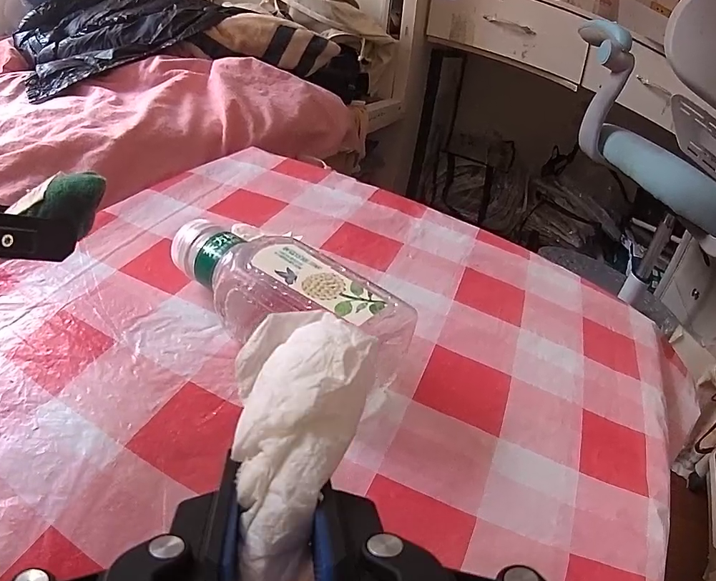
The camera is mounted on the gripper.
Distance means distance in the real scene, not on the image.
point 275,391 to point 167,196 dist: 34.3 cm
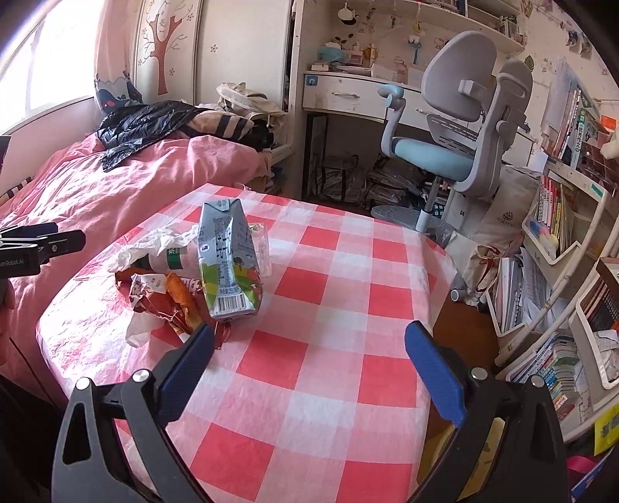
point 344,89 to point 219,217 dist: 103.8 cm
